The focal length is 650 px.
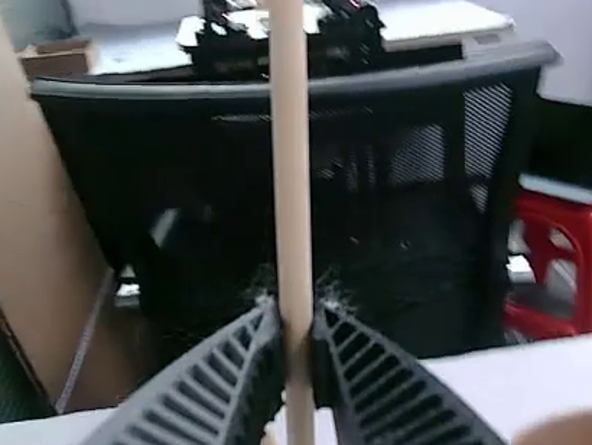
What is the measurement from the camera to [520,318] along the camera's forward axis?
1491mm

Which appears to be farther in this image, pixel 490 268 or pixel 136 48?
pixel 136 48

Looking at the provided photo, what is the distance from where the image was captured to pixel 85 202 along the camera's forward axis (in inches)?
60.32

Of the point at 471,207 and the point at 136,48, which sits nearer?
the point at 471,207

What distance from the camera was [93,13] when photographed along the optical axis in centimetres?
203.3

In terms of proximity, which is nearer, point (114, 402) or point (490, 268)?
point (490, 268)

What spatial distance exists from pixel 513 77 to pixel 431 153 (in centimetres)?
11.4

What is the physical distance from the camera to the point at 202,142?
0.607m

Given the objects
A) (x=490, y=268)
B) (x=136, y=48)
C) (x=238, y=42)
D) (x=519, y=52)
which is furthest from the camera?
(x=136, y=48)

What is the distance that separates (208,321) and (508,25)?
4.050 ft

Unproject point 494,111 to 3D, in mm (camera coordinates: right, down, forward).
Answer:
(190, -106, 613)

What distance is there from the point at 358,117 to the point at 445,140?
101 millimetres

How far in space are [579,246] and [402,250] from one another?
0.812m

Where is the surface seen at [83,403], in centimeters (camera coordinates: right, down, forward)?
(-39.8, 33.9, 126.6)

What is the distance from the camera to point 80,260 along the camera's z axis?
141.3 centimetres

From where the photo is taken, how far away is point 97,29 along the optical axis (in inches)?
77.06

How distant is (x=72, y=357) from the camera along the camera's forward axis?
1277 mm

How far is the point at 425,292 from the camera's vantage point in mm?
787

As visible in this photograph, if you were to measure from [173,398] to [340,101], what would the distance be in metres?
0.462

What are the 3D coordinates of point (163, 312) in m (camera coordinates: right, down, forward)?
(-0.159, 0.108, 0.802)

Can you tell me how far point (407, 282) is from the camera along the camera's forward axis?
2.530ft

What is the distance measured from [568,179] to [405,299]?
787 mm

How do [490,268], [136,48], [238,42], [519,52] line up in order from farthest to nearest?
[136,48]
[238,42]
[490,268]
[519,52]
